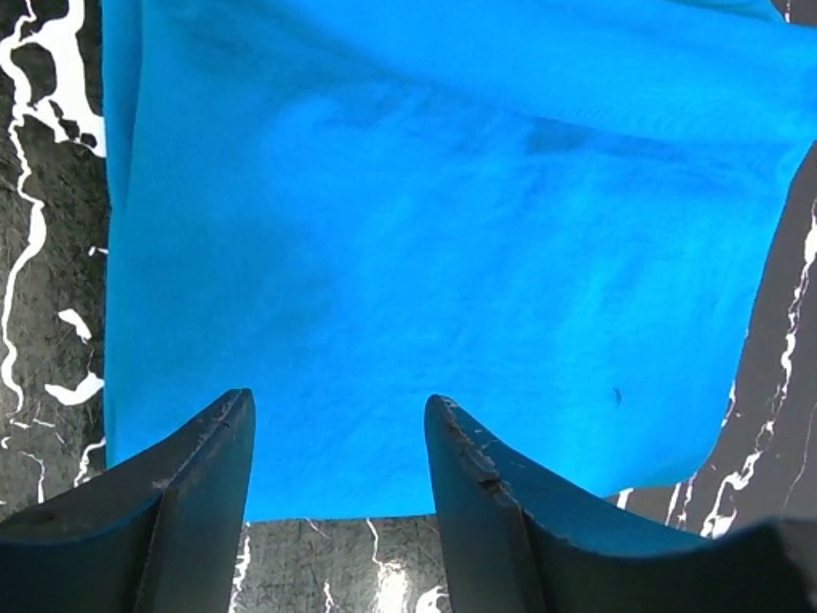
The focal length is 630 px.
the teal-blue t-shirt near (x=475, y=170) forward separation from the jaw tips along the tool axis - 2.7 inches
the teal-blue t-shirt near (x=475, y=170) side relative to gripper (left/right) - right
